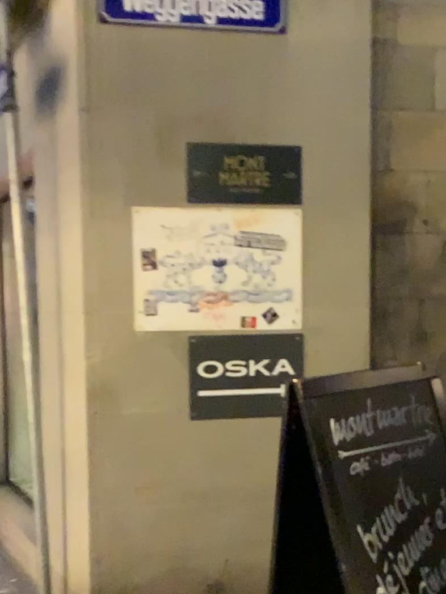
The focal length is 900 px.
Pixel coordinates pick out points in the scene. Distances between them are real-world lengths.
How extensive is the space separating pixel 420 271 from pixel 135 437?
1646mm

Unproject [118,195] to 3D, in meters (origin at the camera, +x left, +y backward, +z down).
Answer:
(0.47, -4.12, -0.46)

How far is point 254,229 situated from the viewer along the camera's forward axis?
13.9 ft

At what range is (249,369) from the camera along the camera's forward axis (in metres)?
4.22

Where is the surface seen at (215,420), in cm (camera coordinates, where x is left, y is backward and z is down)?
(3, -419, 58)

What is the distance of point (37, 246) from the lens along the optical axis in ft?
14.6

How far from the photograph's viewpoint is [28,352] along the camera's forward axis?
4.89m

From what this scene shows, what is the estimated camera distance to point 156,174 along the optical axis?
164 inches

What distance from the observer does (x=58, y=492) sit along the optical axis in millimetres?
4423

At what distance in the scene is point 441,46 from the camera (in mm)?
4534

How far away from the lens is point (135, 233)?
413 cm

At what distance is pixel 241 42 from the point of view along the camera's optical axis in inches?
167

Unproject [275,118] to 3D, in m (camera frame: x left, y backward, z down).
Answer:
(-0.25, -4.27, -0.83)
